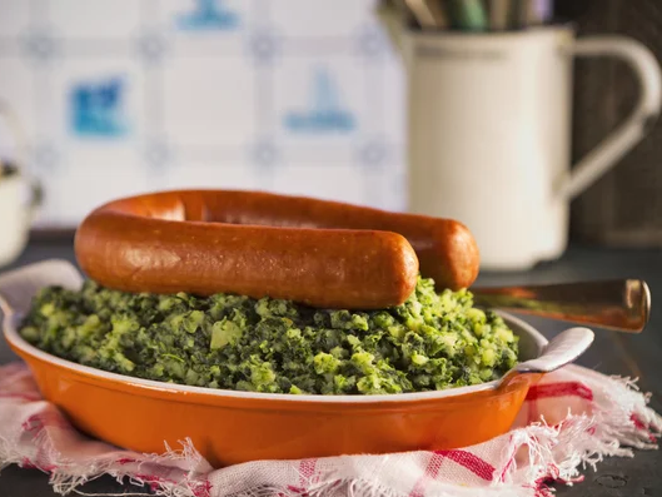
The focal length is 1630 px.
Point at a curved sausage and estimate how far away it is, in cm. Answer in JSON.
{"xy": [270, 247], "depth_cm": 80.5}
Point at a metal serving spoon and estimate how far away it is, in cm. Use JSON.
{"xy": [576, 302], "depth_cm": 85.7}
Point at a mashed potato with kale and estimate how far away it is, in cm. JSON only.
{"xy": [275, 342], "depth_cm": 79.1}
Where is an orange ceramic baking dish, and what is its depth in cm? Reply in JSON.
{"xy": [264, 411], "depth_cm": 76.1}
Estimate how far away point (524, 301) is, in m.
0.885
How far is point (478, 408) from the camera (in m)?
0.778
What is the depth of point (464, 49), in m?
1.130
